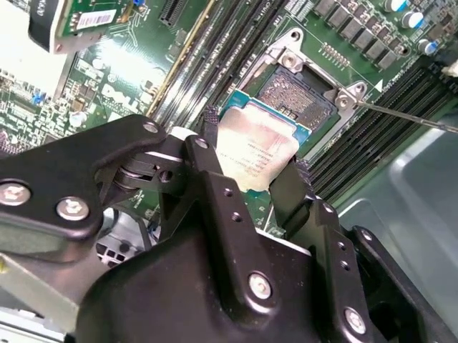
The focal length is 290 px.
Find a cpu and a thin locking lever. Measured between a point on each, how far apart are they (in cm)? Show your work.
Cpu: at (257, 142), depth ≈ 14.3 cm
Thin locking lever: at (408, 116), depth ≈ 14.7 cm
Difference in the image plane ≈ 8.1 cm
Depth difference = 14.7 − 14.3 = 0.4 cm
Total distance = √(difference in the image plane² + depth difference²) = √(8.1² + 0.4²) = 8.1 cm
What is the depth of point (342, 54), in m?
0.175
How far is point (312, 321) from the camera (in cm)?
6.9
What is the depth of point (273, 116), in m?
0.140
